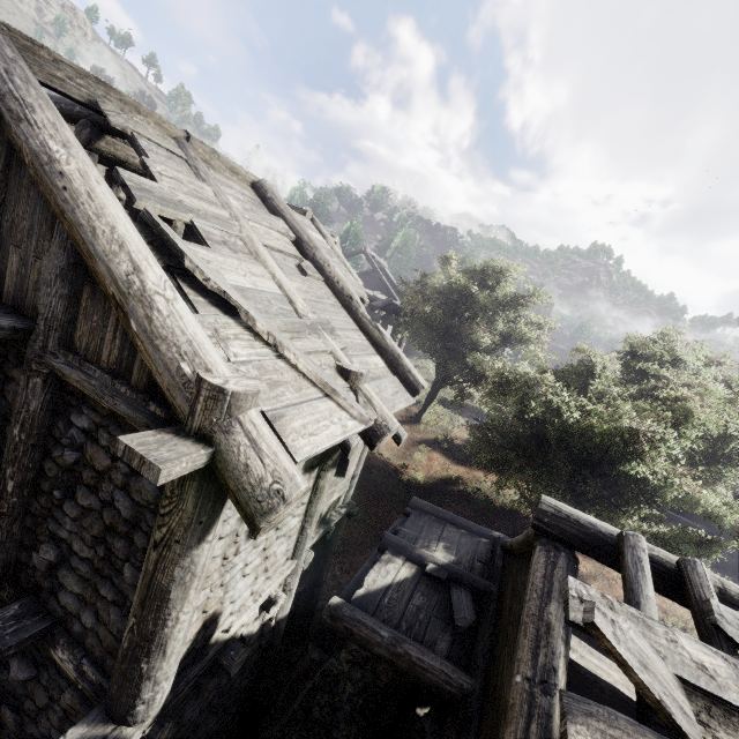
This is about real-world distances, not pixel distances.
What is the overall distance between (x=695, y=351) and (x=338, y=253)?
1308 centimetres

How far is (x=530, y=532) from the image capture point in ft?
15.9

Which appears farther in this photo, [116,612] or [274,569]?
[274,569]

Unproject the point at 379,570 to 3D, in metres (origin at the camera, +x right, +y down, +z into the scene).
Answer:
(0.18, 3.79, 6.95)

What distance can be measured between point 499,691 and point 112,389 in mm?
5312

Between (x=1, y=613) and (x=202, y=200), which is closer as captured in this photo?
(x=1, y=613)

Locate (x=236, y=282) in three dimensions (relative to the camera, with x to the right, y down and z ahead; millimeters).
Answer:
(-1785, -1167, 4945)

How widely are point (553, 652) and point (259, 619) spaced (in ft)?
13.5

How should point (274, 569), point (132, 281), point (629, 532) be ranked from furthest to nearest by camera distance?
1. point (274, 569)
2. point (629, 532)
3. point (132, 281)

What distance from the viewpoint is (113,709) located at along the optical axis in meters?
3.45

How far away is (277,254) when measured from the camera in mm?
6910

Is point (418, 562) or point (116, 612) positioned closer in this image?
point (116, 612)

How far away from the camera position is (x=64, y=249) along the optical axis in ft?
12.5

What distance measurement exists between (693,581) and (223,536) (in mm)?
4657

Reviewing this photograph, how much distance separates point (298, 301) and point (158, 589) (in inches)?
160

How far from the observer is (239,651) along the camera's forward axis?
450 centimetres

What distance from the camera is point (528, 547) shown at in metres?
5.00

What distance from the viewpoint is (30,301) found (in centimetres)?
423

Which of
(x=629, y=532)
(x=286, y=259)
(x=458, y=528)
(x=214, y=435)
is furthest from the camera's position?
(x=458, y=528)

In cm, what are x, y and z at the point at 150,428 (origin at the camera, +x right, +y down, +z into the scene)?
(-201, 55, 340)

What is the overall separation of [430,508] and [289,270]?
688cm

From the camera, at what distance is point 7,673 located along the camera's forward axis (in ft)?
14.5

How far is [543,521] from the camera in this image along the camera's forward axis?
172 inches
